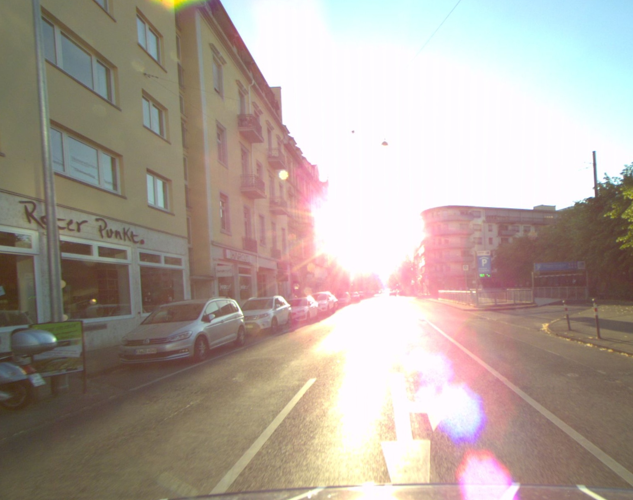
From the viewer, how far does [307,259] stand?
137 ft

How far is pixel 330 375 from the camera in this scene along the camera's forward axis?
24.3ft

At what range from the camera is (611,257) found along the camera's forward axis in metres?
19.3

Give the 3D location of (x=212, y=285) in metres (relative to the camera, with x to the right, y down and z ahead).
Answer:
(-5.25, 1.99, 21.22)

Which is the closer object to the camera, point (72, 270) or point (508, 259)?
point (72, 270)

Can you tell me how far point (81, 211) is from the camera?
1339 cm

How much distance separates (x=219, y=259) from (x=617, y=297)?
25497mm

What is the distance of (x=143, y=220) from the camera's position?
16.3 metres

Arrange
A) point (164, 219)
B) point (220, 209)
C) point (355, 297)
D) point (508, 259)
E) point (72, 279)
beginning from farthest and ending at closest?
point (355, 297), point (508, 259), point (220, 209), point (72, 279), point (164, 219)

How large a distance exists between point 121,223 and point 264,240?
1585 centimetres

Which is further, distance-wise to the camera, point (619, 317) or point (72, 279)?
point (72, 279)

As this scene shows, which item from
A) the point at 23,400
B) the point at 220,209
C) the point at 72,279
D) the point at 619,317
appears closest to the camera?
the point at 23,400

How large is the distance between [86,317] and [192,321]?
203 inches

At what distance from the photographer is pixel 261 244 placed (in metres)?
29.3

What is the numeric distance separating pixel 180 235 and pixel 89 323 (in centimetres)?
632

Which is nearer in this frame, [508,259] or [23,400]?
[23,400]

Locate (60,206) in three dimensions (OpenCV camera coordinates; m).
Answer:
(-7.11, -1.12, 12.63)

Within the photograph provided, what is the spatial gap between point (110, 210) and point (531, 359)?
14.0 metres

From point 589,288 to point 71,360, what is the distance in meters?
33.3

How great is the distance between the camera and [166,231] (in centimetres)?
1768

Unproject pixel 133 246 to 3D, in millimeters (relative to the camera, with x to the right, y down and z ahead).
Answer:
(-6481, 12, 15499)

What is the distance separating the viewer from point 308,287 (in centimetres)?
4342

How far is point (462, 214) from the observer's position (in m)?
73.6
